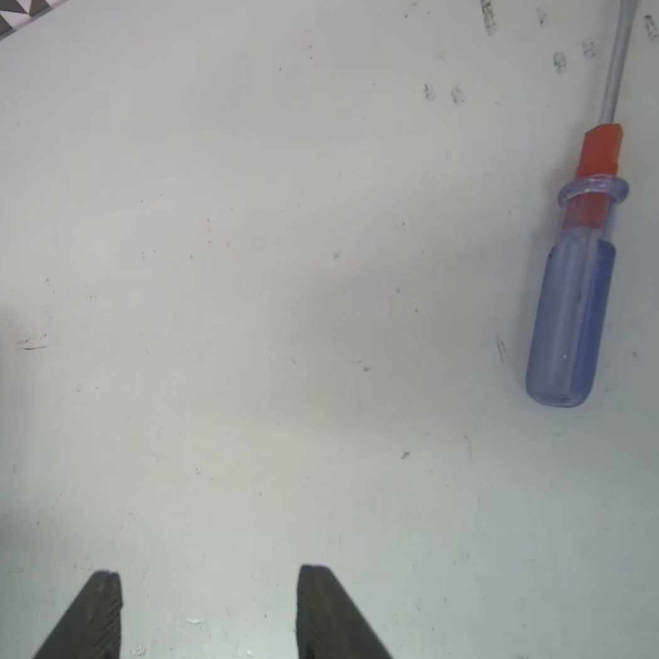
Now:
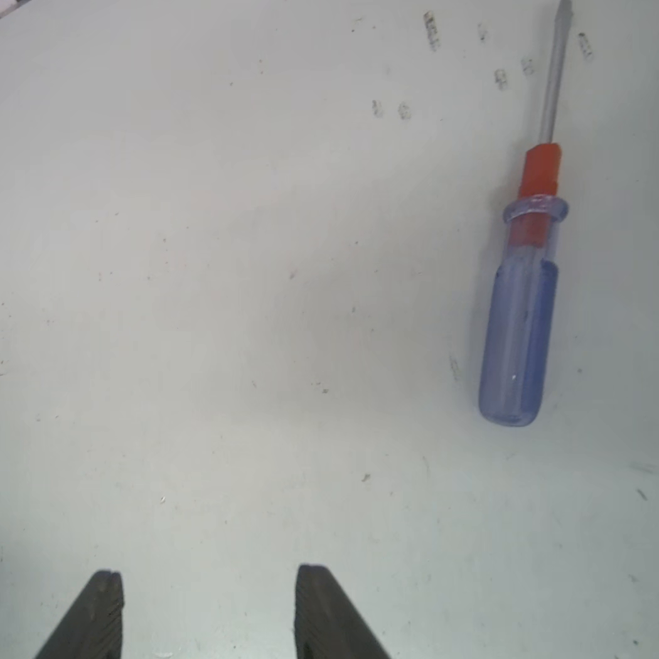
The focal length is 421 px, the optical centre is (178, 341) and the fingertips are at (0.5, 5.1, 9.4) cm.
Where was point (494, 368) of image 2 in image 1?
[543, 347]
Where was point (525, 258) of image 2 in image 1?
[581, 239]
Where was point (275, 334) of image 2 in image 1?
[315, 313]
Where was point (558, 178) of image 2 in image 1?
[618, 159]
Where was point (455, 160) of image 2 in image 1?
[509, 143]
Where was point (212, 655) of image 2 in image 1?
[243, 623]
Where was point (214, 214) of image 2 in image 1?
[258, 198]
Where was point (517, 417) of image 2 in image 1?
[567, 396]
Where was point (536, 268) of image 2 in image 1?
[592, 248]
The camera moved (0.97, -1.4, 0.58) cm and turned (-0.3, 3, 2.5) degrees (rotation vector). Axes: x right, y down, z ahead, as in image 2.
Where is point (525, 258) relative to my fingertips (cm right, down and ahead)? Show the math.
Same point in image 1: (581, 239)
Lens distortion: small
With the camera's turn undone = (581, 239) rotated by (0.3, -3, -2.5) degrees = (537, 225)
Disparity in y = 225 − 258 = -33 px
Pixels from centre = 225 − 341 = -116 px
Depth = (focal length × move down − pixels from centre × move ahead) / disparity = (421 × (-1.4) − (-116) × 0.58) / (-33) = (-589.4 − (-67.28)) / (-33) = -522.12 / (-33) = 15.8 cm
Right of the camera = (x − centre x) × depth / focal length = (525 − 178) × 15.8 / 421 = 13.0 cm
Down from the camera = (y − centre y) × depth / focal length = (258 − 341) × 15.8 / 421 = -3.1 cm
Offset = (right, down, depth) − fingertips = (13.0, -3.1, 15.8) − (0.5, 5.1, 9.4) = (12.5, -8.2, 6.4) cm
Is that point where the fingertips would close? no
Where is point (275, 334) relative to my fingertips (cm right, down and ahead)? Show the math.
Same point in image 1: (315, 313)
Lens distortion: small
With the camera's turn undone = (315, 313) rotated by (0.3, -3, -2.5) degrees = (290, 306)
Disparity in y = 306 − 334 = -28 px
Pixels from centre = 306 − 341 = -35 px
Depth = (focal length × move down − pixels from centre × move ahead) / disparity = (421 × (-1.4) − (-35) × 0.58) / (-28) = (-589.4 − (-20.3)) / (-28) = -569.1 / (-28) = 20.3 cm
Right of the camera = (x − centre x) × depth / focal length = (275 − 178) × 20.3 / 421 = 4.7 cm
Down from the camera = (y − centre y) × depth / focal length = (334 − 341) × 20.3 / 421 = -0.3 cm
Offset = (right, down, depth) − fingertips = (4.7, -0.3, 20.3) − (0.5, 5.1, 9.4) = (4.2, -5.4, 10.9) cm
Is that point where the fingertips would close? no
